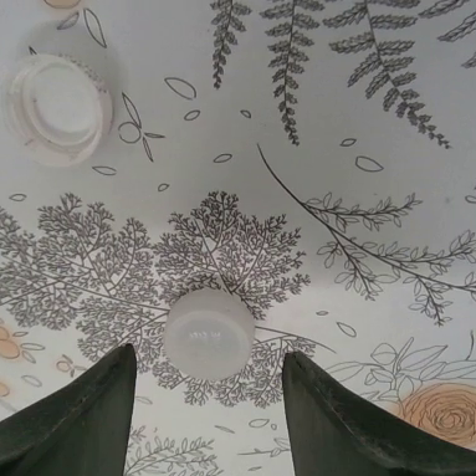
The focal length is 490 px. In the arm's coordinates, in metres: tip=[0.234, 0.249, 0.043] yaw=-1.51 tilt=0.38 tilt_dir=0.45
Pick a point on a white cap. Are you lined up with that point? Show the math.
White cap: pixel (209, 333)
Going straight down, the gripper lands at: (215, 330)
Error right in the image ≈ -0.002 m
Error up in the image ≈ -0.001 m
Image right, in the arm's axes = (cos(yaw), sin(yaw)) = (cos(-1.51), sin(-1.51)) = (0.061, -0.998)
Image up, in the arm's axes = (-sin(yaw), cos(yaw)) = (0.998, 0.061)
Move = error right * image right + error up * image up = -0.002 * (0.061, -0.998) + (-0.001) * (0.998, 0.061) = (-0.001, 0.002) m
Goal = tip + move = (0.234, 0.249) + (-0.001, 0.002) = (0.233, 0.251) m
Length of the move = sqrt((-0.001)^2 + 0.002^2) = 0.002 m
Lined up (within 0.02 m)? 0.002 < 0.02, so yes
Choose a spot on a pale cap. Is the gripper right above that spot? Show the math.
Pale cap: pixel (59, 108)
Going straight down, the gripper lands at: (215, 330)
Error right in the image ≈ -0.050 m
Error up in the image ≈ 0.067 m
Image right, in the arm's axes = (cos(yaw), sin(yaw)) = (cos(-1.51), sin(-1.51)) = (0.061, -0.998)
Image up, in the arm's axes = (-sin(yaw), cos(yaw)) = (0.998, 0.061)
Move = error right * image right + error up * image up = -0.050 * (0.061, -0.998) + 0.067 * (0.998, 0.061) = (0.064, 0.054) m
Goal = tip + move = (0.234, 0.249) + (0.064, 0.054) = (0.298, 0.303) m
Length of the move = sqrt(0.064^2 + 0.054^2) = 0.084 m
Lined up (within 0.02 m)? 0.084 >= 0.02, so no
